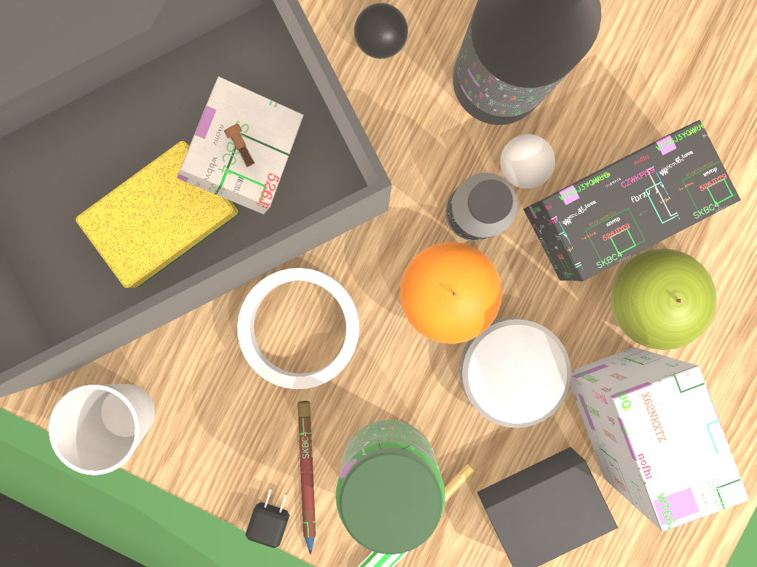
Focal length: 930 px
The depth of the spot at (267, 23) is 75 cm.
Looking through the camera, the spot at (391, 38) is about 71 cm away.
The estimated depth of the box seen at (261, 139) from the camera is 71 cm.
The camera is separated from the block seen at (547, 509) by 70 cm.
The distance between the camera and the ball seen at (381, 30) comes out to 71 cm.
